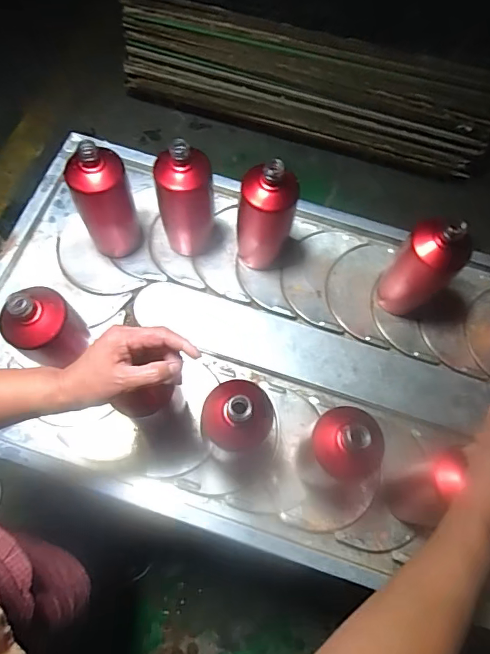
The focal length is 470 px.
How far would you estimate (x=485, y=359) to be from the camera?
735 millimetres

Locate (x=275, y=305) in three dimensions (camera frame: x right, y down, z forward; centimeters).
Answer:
(4.9, -3.4, 74.6)

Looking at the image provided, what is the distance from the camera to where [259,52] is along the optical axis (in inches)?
55.91

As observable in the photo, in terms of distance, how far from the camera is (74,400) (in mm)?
438

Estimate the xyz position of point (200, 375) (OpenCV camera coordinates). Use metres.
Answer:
(-0.068, 0.074, 0.714)

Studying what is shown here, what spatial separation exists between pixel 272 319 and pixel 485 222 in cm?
139.4

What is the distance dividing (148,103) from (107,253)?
1153mm

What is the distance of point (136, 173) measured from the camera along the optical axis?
0.829 m

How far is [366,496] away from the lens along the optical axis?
644mm

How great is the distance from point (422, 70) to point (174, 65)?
2.513ft

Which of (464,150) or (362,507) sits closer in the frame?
(362,507)

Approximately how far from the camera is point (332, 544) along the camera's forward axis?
0.620 meters

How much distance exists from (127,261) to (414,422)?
0.507 meters

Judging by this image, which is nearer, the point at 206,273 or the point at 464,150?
the point at 206,273

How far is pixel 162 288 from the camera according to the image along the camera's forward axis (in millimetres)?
744

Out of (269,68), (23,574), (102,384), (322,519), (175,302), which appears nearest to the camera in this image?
(102,384)

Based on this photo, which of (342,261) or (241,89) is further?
(241,89)

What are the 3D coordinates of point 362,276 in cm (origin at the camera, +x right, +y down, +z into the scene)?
(19.4, -8.3, 77.4)

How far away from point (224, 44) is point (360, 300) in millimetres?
1068

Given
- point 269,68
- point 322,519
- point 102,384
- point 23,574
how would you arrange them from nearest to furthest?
point 102,384, point 23,574, point 322,519, point 269,68

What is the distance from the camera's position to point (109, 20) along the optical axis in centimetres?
145.7

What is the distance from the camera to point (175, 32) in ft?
4.654

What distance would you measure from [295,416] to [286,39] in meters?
1.176
